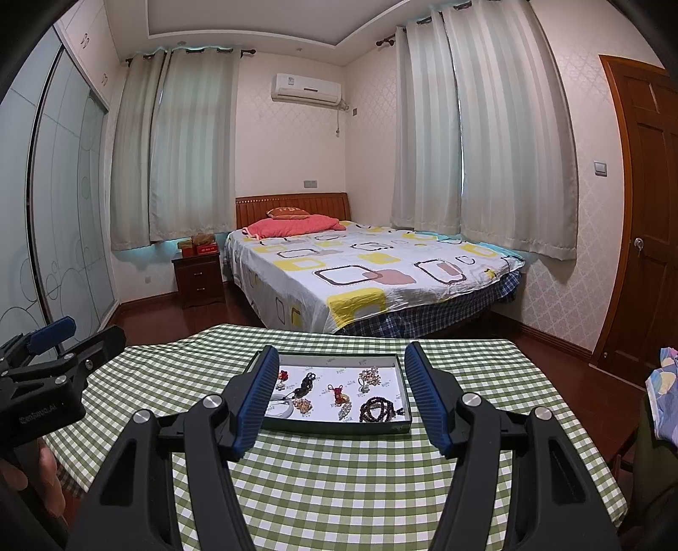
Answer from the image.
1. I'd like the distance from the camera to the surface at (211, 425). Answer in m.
0.066 metres
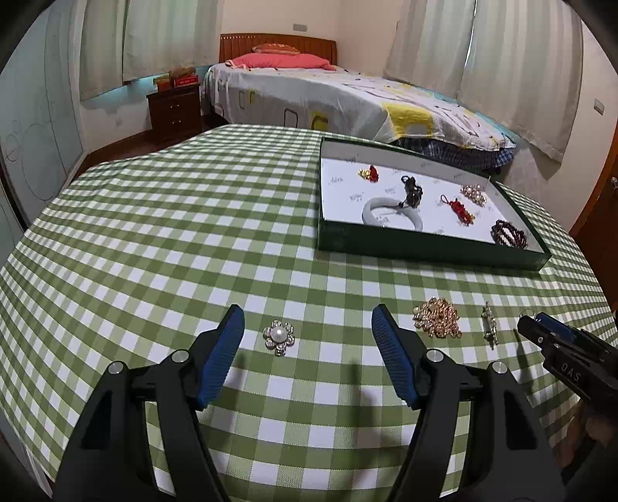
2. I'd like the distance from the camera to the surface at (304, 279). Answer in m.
0.188 metres
